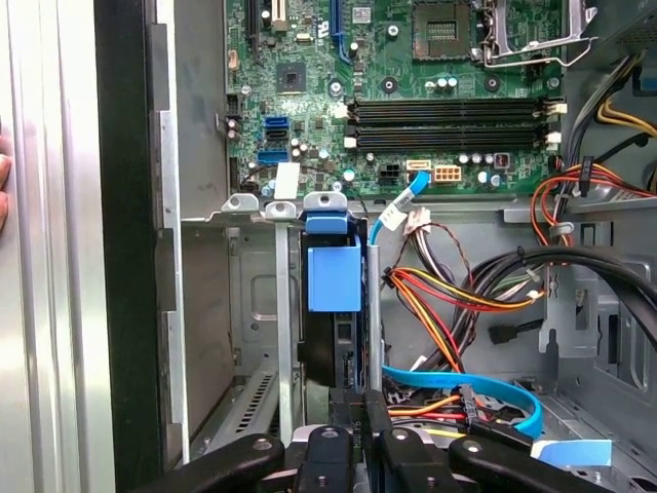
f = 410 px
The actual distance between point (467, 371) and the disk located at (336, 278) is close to 20.8 cm.
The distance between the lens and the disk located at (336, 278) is 16.3 cm.
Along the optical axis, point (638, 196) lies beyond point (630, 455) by 3.5 cm.
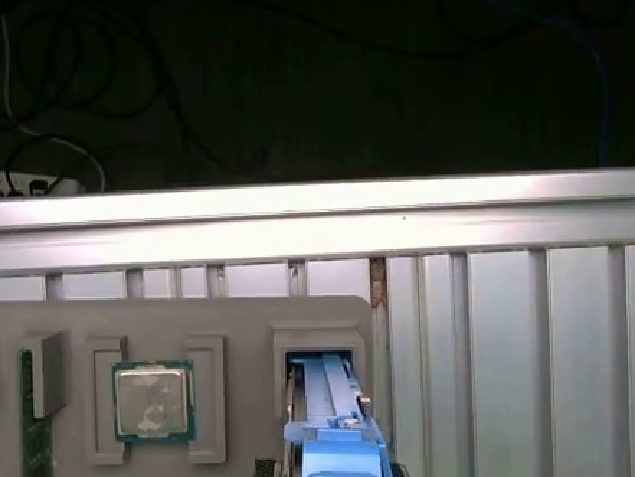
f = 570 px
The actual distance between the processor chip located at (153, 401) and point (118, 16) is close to 104.0 cm.
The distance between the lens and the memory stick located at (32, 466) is 24.9 cm.
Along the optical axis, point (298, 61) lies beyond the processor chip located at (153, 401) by 86.5 cm.
